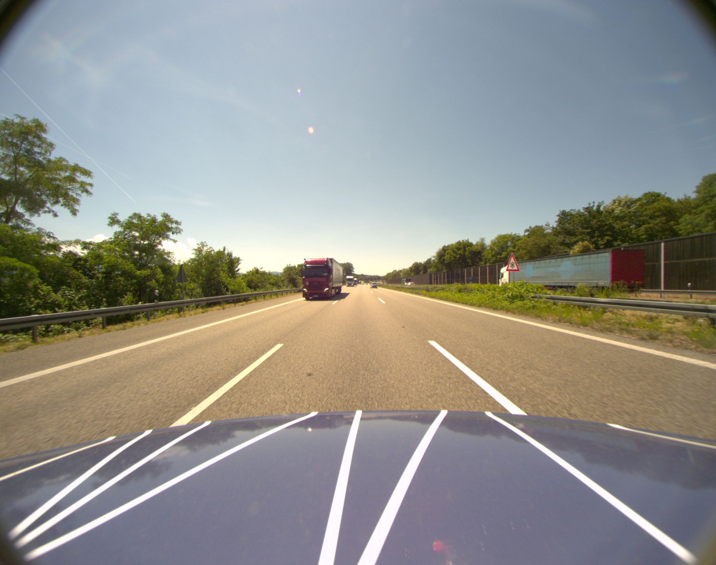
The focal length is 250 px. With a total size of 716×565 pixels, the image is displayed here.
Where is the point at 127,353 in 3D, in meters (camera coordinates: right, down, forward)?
(-5.87, 1.73, 6.36)

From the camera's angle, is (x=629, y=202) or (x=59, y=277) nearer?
(x=59, y=277)

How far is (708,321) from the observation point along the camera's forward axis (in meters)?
5.85

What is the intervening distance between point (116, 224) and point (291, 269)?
33.8 m

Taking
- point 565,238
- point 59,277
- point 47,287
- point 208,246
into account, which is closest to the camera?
point 47,287

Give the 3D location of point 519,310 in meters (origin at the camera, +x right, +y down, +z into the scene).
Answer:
(7.17, 1.14, 11.28)

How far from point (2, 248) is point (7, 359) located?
826 cm

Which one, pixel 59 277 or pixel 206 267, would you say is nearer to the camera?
pixel 59 277

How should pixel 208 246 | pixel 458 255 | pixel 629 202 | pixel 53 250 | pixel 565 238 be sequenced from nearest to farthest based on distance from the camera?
pixel 53 250
pixel 208 246
pixel 565 238
pixel 629 202
pixel 458 255

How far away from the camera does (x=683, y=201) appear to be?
40371 millimetres

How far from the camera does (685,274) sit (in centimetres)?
2187

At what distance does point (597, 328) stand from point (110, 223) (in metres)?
23.9

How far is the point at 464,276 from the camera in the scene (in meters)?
69.4

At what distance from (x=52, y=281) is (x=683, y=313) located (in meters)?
22.1

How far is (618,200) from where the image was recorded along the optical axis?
4600 centimetres

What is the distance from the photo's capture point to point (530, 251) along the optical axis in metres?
42.7

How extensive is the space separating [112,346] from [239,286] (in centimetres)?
1634

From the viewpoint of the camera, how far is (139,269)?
14.8 meters

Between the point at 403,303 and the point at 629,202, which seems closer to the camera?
the point at 403,303

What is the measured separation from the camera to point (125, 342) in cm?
779

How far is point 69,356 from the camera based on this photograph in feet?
20.8

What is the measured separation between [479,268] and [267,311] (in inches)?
2253

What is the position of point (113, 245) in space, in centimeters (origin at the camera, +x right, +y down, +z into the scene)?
(-1435, -232, 1470)
